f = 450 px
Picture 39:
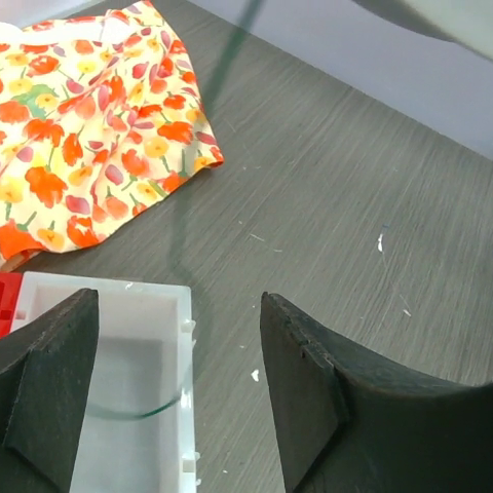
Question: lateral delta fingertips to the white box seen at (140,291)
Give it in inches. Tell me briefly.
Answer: Approximately 1.2 inches left.

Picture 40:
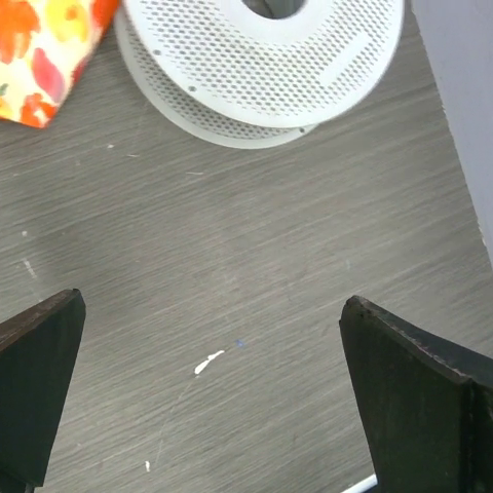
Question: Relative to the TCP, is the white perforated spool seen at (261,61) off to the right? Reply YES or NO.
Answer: YES.

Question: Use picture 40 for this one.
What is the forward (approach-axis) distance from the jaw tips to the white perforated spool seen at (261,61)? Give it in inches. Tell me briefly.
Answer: 7.8 inches in the pointing direction.

